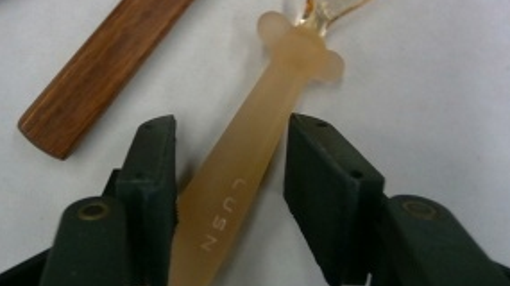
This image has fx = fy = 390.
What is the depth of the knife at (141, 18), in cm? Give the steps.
Actual span: about 1.4 cm
Edge pixels: (122, 2), (162, 35)
Span in pixels = sqrt((162 - 122)^2 + (35 - 2)^2) = 52 px
Distance from the camera = focal length * actual span / span in pixels = 390 * 1.4 / 52 = 10.5 cm
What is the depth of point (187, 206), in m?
0.09
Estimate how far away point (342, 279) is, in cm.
7.2
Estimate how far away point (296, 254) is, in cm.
10.9
